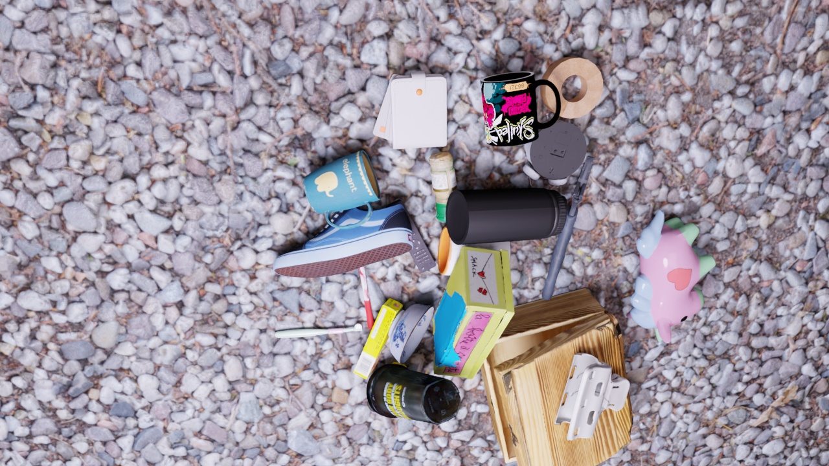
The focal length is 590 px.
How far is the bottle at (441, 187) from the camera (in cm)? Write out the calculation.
Edge pixels: (436, 152), (445, 223)
True size ≈ 11.7 cm
Size in pixels = sqrt((445 - 436)^2 + (223 - 152)^2) = 72 px
Distance from the camera = focal length * true size / size in pixels = 590 * 11.7 / 72 = 95.9 cm
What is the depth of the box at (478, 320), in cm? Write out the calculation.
Edge pixels: (501, 249), (450, 375)
True size ≈ 22.0 cm
Size in pixels = sqrt((501 - 450)^2 + (375 - 249)^2) = 136 px
Distance from the camera = focal length * true size / size in pixels = 590 * 22.0 / 136 = 95.4 cm
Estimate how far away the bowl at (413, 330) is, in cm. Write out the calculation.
Edge pixels: (427, 305), (395, 360)
True size ≈ 11.1 cm
Size in pixels = sqrt((427 - 395)^2 + (360 - 305)^2) = 64 px
Distance from the camera = focal length * true size / size in pixels = 590 * 11.1 / 64 = 102.3 cm
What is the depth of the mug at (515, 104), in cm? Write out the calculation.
Edge pixels: (482, 108), (561, 108)
True size ≈ 12.1 cm
Size in pixels = 561 - 482 = 79 px
Distance from the camera = focal length * true size / size in pixels = 590 * 12.1 / 79 = 90.4 cm
